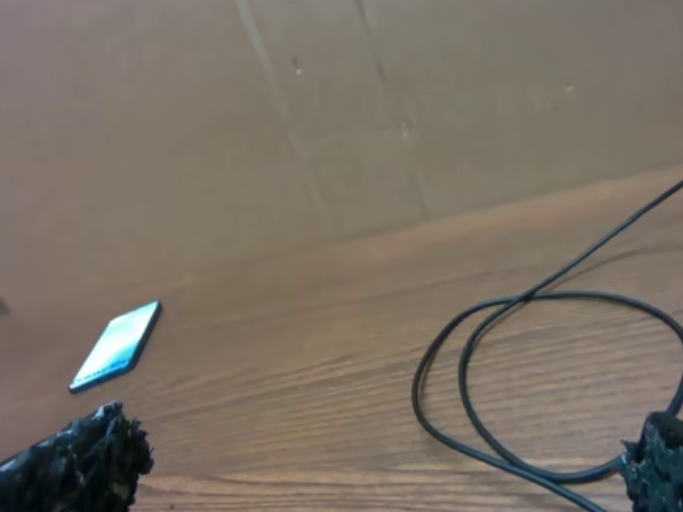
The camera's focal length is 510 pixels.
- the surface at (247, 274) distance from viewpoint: 71 cm
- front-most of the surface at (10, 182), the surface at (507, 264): the surface at (507, 264)
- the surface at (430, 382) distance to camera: 37 cm
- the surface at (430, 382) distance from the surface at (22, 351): 69 cm
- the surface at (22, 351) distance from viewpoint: 81 cm
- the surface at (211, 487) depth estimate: 38 cm
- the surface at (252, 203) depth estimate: 72 cm
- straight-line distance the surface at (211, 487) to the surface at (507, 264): 31 cm
